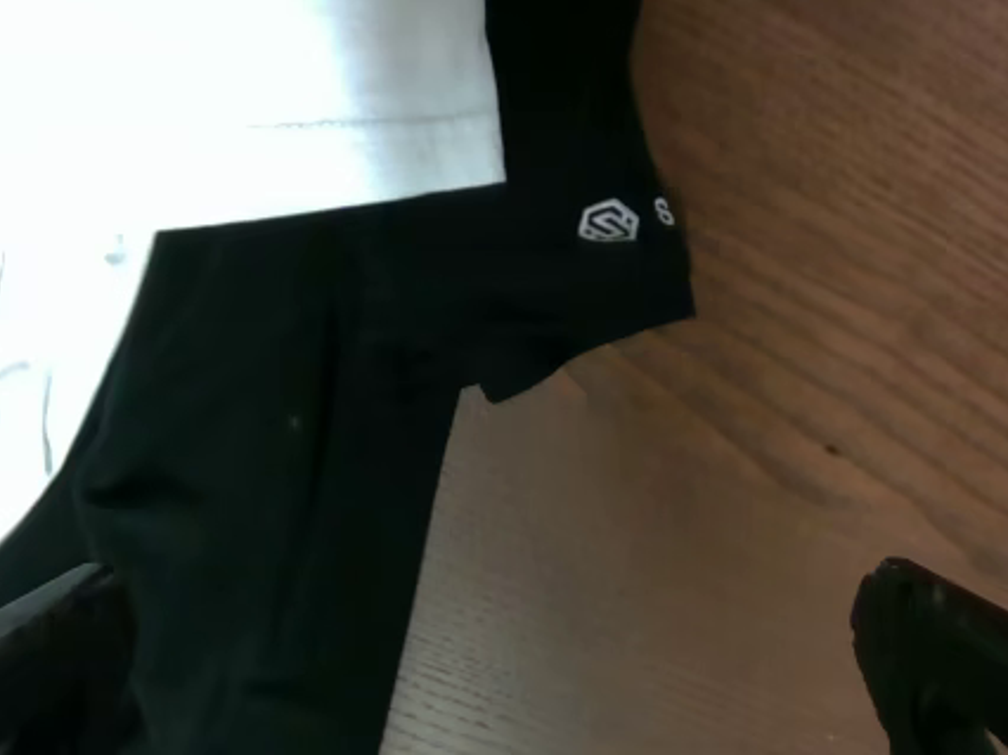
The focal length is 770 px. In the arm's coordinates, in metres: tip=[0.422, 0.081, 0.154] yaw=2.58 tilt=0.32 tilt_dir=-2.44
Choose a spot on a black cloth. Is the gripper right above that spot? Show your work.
Black cloth: at (242, 486)
Going straight down, the gripper lands at: (450, 372)
Gap right in the picture ≈ -0.063 m
Gap up in the picture ≈ -0.036 m
Picture right, in the arm's axes = (cos(yaw), sin(yaw)) = (cos(2.58), sin(2.58)) = (-0.846, 0.533)
Picture up, in the arm's axes = (-sin(yaw), cos(yaw)) = (-0.533, -0.846)
Move = gap right × picture right + gap up × picture up = -0.063 × (-0.846, 0.533) + (-0.036) × (-0.533, -0.846) = (0.072, -0.003) m
Goal = tip + move = (0.422, 0.081) + (0.072, -0.003) = (0.494, 0.078) m
Length of the move = √(0.072² + (-0.003)²) = 0.072 m
Lined up (within 0.02 m)? 0.072 ≥ 0.02, so no
